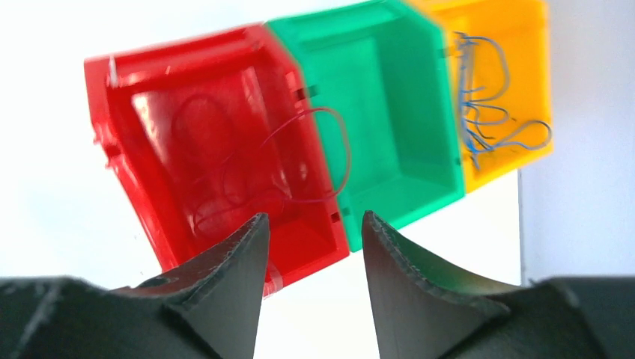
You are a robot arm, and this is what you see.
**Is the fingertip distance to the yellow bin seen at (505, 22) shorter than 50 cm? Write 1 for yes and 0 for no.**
1

